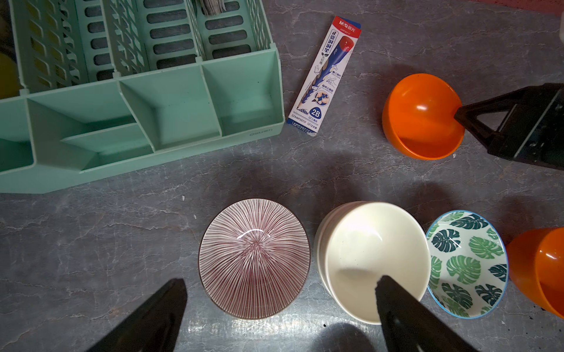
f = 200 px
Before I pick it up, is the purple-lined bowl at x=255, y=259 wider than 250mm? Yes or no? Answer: No
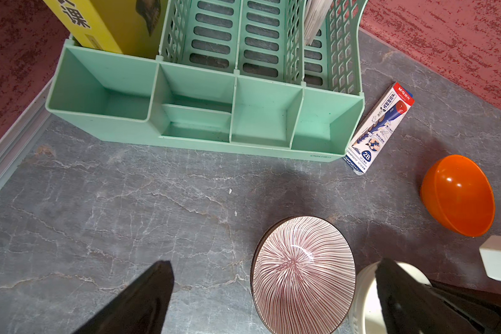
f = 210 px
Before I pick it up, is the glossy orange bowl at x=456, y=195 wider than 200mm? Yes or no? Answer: No
